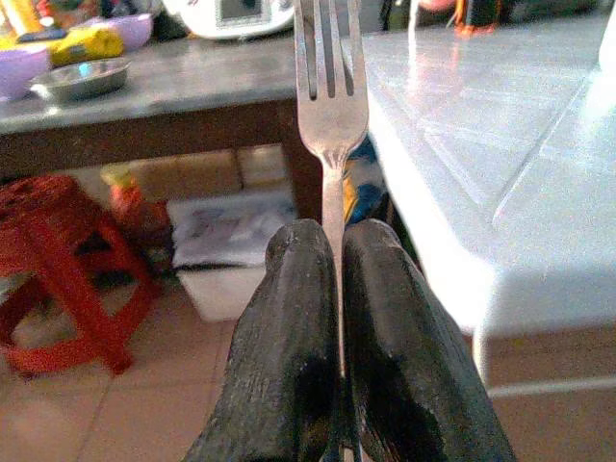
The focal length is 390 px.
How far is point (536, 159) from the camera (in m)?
0.272
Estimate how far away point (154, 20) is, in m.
0.977
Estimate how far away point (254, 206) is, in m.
1.107
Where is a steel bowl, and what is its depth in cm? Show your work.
Location: (108, 81)
Opposite edges: (32, 90), (127, 71)
Apparent span = √((127 - 32)² + (90 - 71)²) = 97 px
Real span ≈ 14.4 cm
Distance from the camera = focal length · real span / apparent span = 390 · 14.4 / 97 = 57.9 cm
